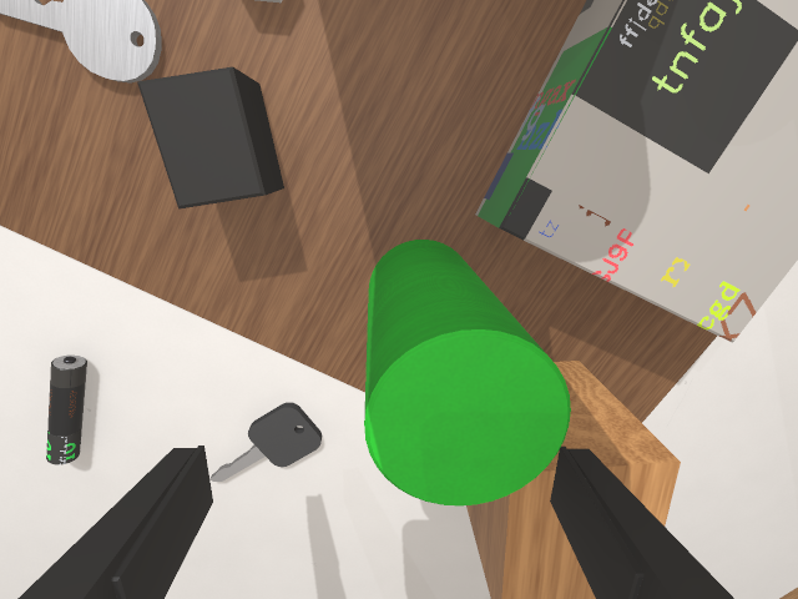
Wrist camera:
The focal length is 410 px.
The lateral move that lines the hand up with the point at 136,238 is 87 millimetres left.
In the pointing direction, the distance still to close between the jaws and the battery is 55 millimetres.
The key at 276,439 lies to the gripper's left.
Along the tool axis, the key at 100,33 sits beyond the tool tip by 61 millimetres.
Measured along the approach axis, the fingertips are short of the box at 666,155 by 40 millimetres.
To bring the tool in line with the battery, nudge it left.
